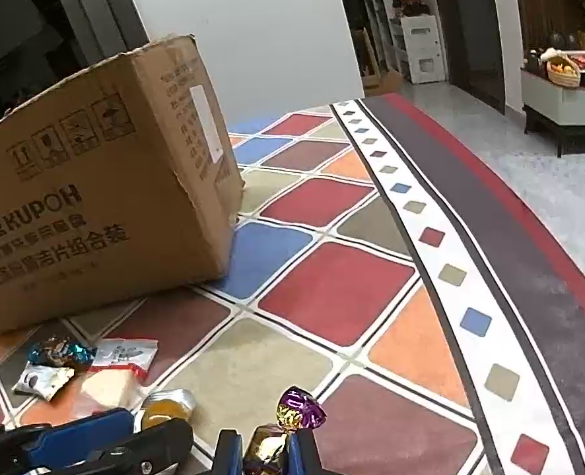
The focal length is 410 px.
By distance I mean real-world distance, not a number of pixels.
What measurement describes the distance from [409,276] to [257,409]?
111 mm

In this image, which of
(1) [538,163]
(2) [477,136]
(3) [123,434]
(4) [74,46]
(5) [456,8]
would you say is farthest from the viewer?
(4) [74,46]

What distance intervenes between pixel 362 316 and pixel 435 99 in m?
2.94

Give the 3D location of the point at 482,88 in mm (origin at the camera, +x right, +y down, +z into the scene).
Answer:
(1369, -1151, 2616)

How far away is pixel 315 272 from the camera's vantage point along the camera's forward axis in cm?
24.3

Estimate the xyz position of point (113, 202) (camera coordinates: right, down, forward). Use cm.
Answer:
(-10.1, -2.3, 21.8)

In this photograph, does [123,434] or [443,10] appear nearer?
[123,434]

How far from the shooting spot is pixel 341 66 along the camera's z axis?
1.22 metres

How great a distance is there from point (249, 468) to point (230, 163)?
256mm

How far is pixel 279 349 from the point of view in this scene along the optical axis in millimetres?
199

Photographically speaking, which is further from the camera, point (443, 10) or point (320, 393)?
point (443, 10)

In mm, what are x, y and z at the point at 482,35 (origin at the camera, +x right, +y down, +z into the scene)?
(1294, -1471, 2360)

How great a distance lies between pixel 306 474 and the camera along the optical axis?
3.32 inches

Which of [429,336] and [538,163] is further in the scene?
[538,163]

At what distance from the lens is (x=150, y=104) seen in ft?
0.63

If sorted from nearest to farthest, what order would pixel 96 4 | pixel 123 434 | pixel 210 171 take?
1. pixel 123 434
2. pixel 210 171
3. pixel 96 4

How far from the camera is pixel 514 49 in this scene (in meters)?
1.93

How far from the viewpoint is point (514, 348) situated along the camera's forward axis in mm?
165

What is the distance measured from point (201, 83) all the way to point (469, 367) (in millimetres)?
256

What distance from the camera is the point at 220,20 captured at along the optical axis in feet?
3.64

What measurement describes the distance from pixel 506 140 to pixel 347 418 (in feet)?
7.44

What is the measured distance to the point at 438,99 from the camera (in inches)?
107.65

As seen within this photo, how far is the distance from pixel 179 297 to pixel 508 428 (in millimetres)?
207
